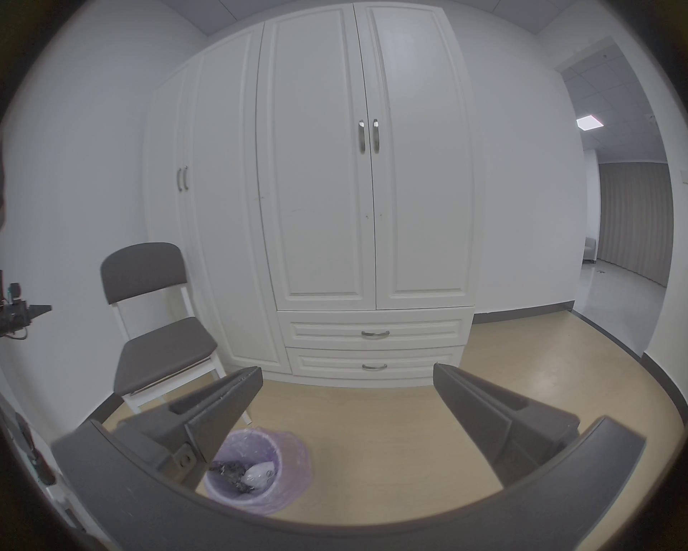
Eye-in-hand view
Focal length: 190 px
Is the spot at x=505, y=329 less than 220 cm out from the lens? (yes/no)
yes
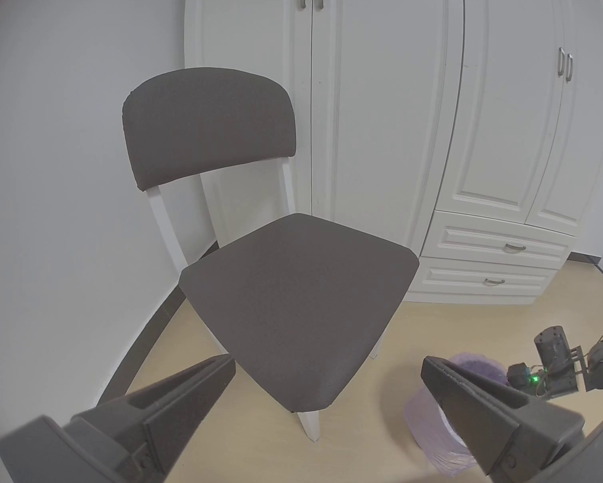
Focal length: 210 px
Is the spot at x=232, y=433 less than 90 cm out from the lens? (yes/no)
yes
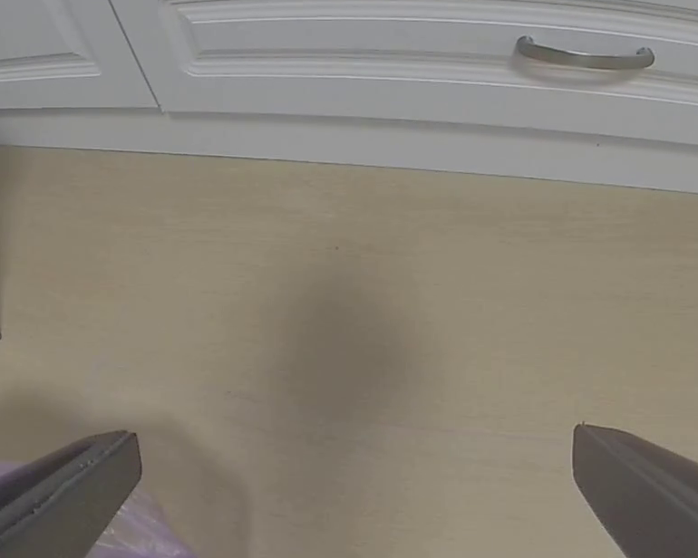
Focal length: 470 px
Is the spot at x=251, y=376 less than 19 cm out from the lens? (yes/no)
no
